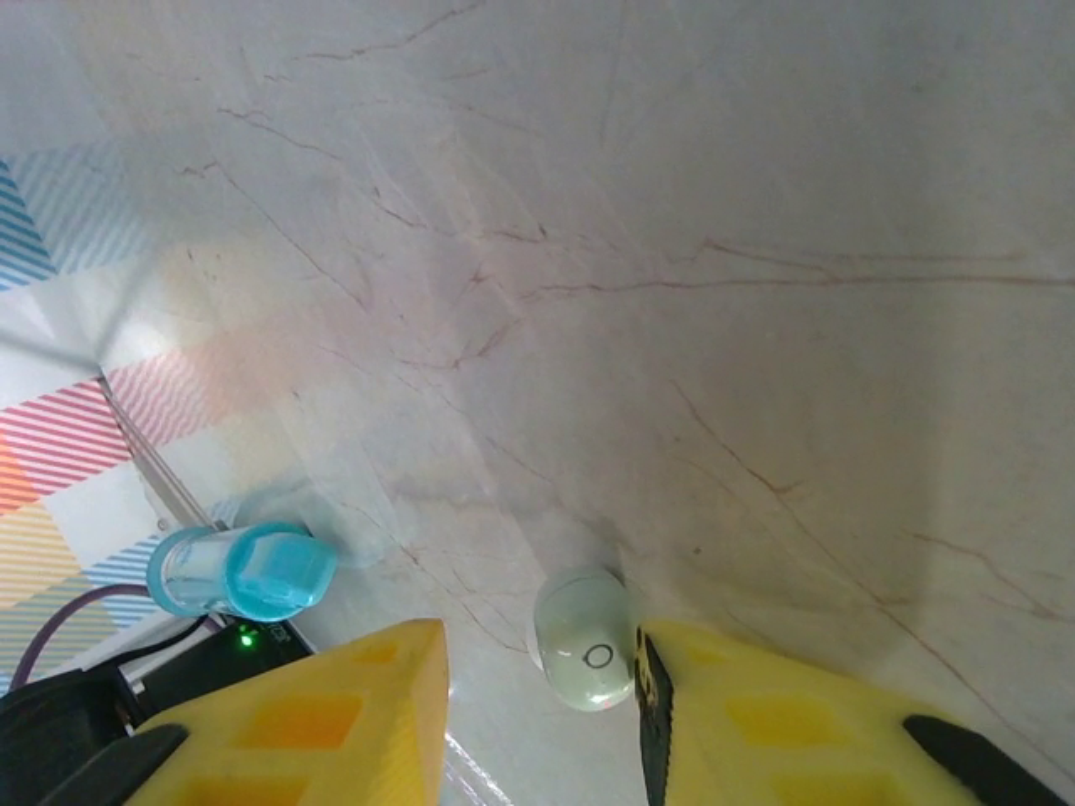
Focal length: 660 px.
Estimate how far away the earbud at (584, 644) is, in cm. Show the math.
Physical size ≈ 2.1 cm
Edges: (584, 566), (584, 711)
Size in the image = 711 - 566 = 145 px
Depth = focal length · physical size / size in the image = 660 · 2.1 / 145 = 9.6 cm
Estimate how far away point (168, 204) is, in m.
0.190
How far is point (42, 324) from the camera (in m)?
0.499
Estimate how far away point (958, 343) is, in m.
0.051
